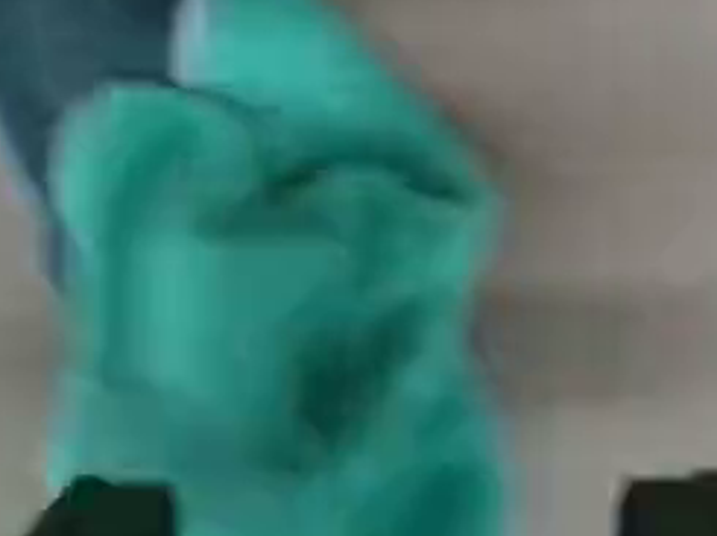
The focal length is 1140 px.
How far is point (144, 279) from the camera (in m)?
0.189
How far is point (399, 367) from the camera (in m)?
0.205
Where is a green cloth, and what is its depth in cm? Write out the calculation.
Pixel: (276, 221)
Opposite edges: (68, 314), (469, 314)
Span in pixels = 469 − 68 = 401 px
Real span ≈ 7.1 cm
Depth = focal length × real span / span in pixels = 1140 × 7.1 / 401 = 20.2 cm
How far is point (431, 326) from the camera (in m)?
0.207
